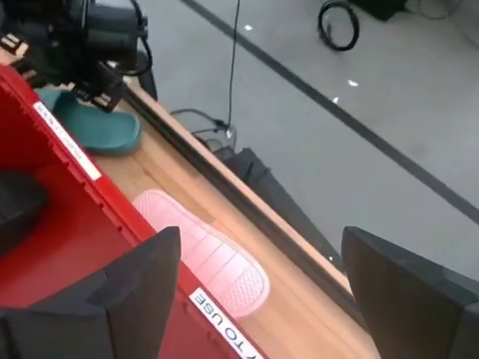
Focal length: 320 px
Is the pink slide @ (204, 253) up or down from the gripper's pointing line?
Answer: down
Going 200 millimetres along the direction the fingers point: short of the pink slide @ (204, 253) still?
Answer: Yes.
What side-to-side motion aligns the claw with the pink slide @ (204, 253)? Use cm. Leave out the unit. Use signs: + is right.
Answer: -5.3
